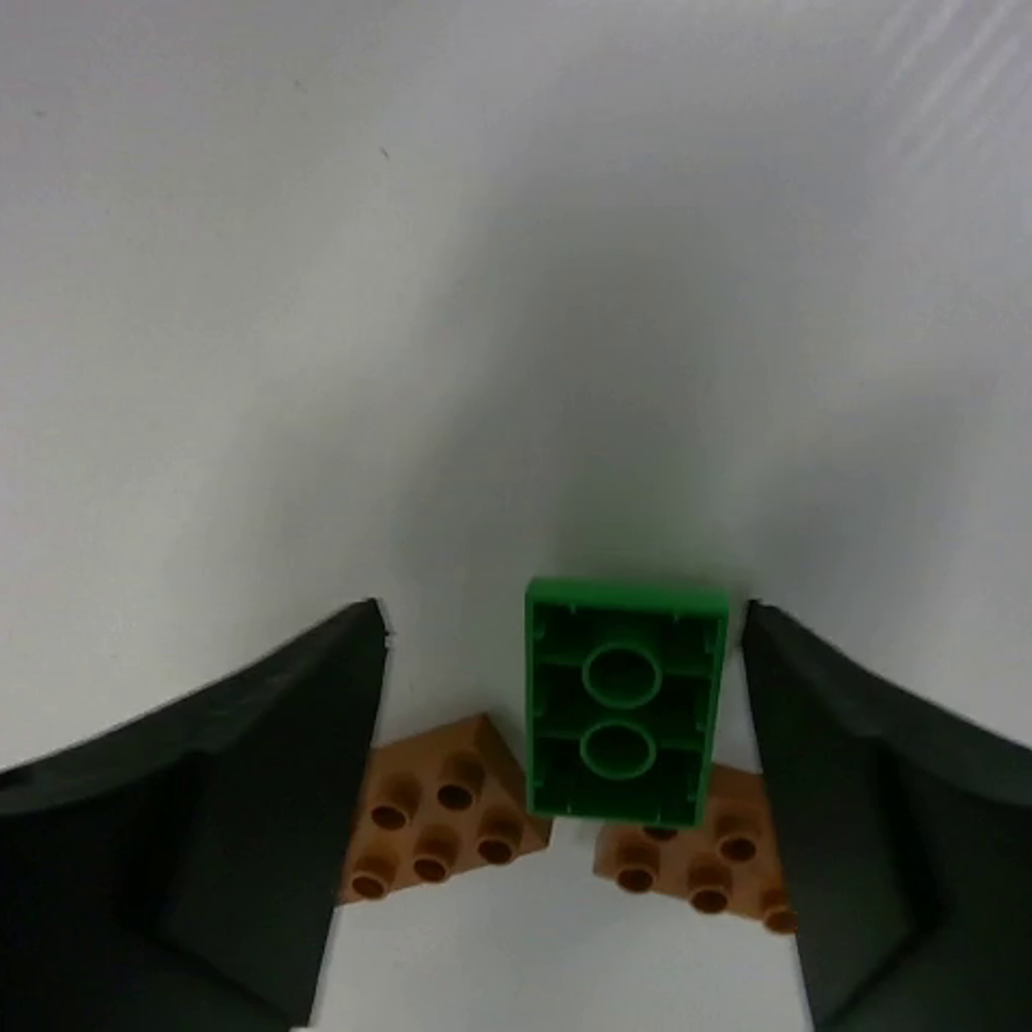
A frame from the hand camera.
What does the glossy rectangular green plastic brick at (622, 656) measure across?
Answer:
3.1 centimetres
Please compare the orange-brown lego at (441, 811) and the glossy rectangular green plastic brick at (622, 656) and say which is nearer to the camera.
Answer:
the glossy rectangular green plastic brick
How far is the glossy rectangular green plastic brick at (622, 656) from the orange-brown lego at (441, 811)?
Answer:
5.9 centimetres
